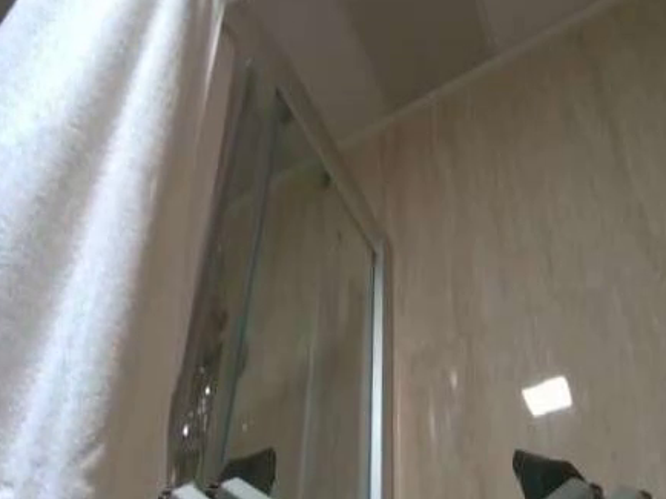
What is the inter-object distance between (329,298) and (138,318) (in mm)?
577

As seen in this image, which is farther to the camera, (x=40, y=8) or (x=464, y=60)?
(x=464, y=60)

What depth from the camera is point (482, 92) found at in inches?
48.71

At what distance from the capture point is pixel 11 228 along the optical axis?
409 mm

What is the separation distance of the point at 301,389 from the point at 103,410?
483 mm

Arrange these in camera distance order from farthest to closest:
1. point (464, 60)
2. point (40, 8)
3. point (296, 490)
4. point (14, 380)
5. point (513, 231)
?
1. point (464, 60)
2. point (513, 231)
3. point (296, 490)
4. point (40, 8)
5. point (14, 380)

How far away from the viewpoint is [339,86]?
1.317 meters

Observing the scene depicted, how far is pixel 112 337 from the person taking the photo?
38.2cm

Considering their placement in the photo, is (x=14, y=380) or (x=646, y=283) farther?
(x=646, y=283)

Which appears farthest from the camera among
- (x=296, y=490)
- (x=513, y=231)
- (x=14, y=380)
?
(x=513, y=231)

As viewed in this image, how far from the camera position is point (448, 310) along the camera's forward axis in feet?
3.271

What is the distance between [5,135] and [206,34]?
0.971ft

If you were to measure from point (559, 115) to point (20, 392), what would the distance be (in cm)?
105.2

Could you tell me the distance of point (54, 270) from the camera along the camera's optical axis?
1.364 feet

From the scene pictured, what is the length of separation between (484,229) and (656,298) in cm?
34.9

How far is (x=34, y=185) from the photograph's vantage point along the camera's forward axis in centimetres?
43.6

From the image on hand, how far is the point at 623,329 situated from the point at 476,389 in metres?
0.259

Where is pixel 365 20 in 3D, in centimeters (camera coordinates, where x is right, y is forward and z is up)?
(8.0, 120.6, 40.3)

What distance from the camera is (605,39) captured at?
1.101 meters

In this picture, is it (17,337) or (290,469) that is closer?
(17,337)

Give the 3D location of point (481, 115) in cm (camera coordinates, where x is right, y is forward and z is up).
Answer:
(35.9, 120.5, 24.2)

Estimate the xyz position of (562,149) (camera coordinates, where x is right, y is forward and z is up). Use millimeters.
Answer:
(484, 1031, 158)

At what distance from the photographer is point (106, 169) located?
48.4 cm
